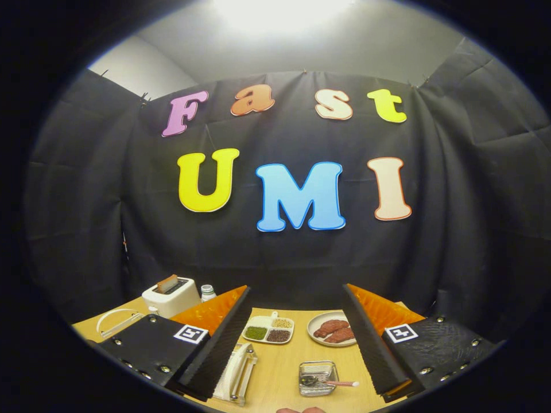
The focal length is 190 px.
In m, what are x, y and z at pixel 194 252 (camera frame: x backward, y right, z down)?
(-0.777, -0.375, 0.233)

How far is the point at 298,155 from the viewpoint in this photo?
2.445ft

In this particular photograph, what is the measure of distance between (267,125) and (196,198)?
0.485m

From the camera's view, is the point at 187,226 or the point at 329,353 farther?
the point at 187,226

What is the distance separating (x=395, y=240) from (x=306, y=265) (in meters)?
0.390

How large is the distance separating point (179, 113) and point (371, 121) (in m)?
1.010

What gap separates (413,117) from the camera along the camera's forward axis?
0.655 m

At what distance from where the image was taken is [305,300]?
2.269 feet

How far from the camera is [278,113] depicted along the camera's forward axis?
776 mm

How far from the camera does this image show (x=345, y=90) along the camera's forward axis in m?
0.737

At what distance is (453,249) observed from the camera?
1.702 feet

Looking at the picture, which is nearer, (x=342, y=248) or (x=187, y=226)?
(x=342, y=248)

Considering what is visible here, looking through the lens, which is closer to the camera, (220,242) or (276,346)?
(276,346)

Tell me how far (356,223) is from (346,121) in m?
0.524

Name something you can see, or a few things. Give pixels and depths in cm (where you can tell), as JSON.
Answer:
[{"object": "toaster", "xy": [171, 295], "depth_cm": 45.4}, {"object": "wooden table", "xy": [295, 367]}, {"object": "basket", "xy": [317, 378]}, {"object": "plate", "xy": [278, 330], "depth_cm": 47.9}]

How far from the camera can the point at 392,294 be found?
2.055 feet

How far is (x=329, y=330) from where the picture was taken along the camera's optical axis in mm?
443

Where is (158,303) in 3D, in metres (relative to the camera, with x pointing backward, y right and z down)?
(-0.399, -0.359, 0.312)
